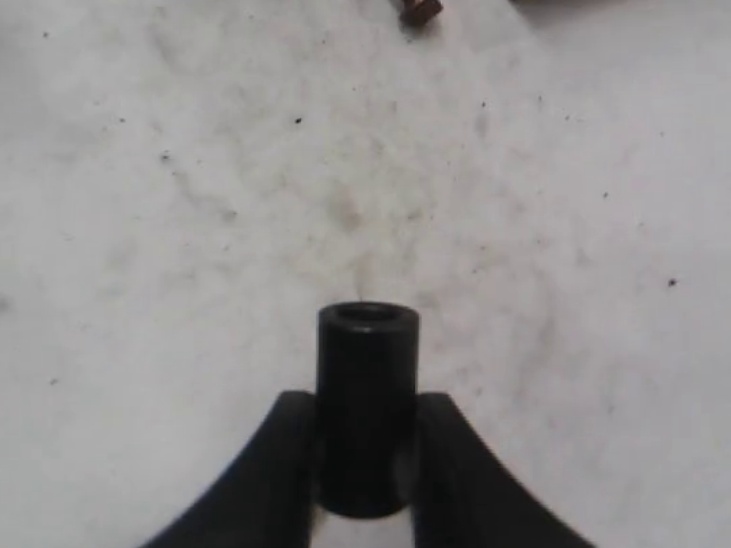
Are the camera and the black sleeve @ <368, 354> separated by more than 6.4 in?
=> no
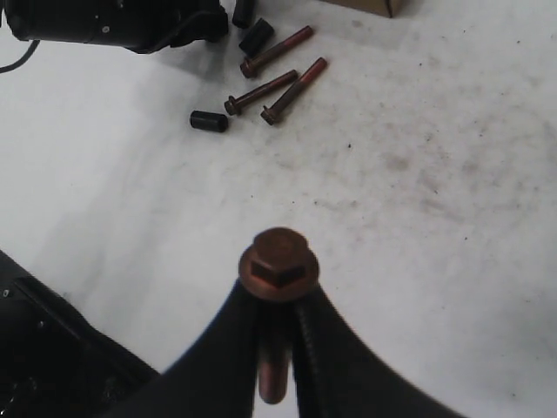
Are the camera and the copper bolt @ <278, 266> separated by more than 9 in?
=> no
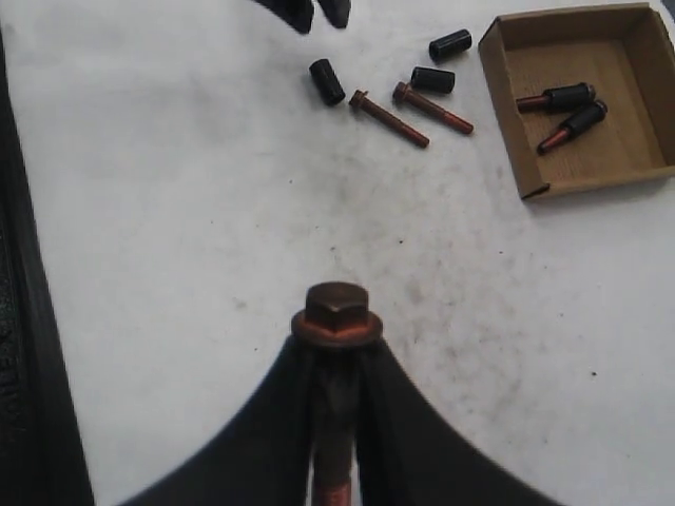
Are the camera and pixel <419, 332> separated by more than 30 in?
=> no
